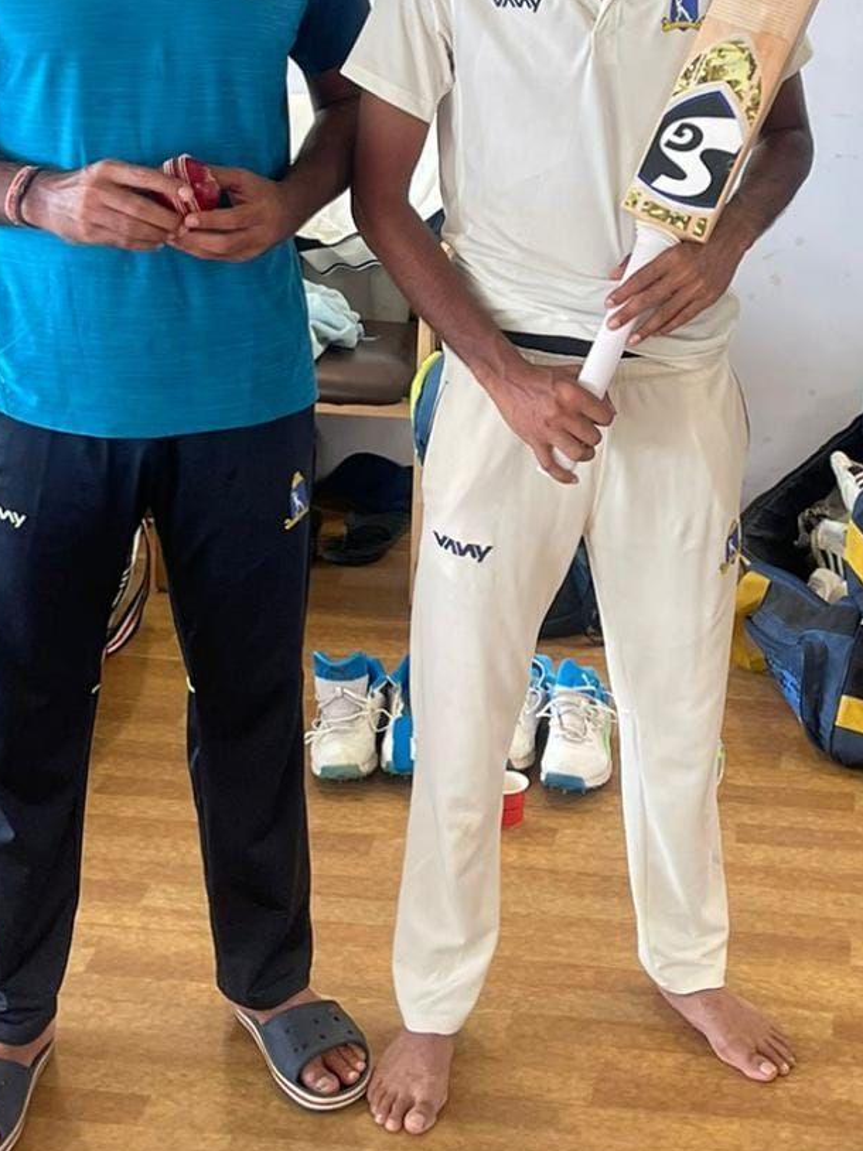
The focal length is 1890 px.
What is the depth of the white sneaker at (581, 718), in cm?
303.3
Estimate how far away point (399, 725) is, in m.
2.984
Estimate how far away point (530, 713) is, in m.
3.123
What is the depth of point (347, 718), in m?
3.033
